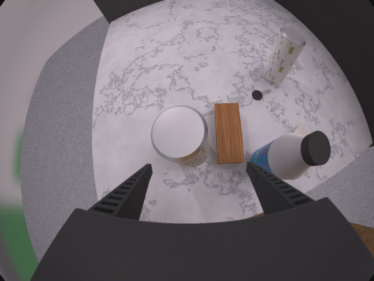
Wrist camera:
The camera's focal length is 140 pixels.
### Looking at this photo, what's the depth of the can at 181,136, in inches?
About 6.0in.

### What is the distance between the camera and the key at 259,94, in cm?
About 27.0cm.

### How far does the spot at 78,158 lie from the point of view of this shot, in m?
About 1.376m.

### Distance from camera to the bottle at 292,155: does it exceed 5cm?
Yes.

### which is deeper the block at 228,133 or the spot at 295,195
The block at 228,133.

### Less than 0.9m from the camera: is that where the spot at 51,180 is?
No.

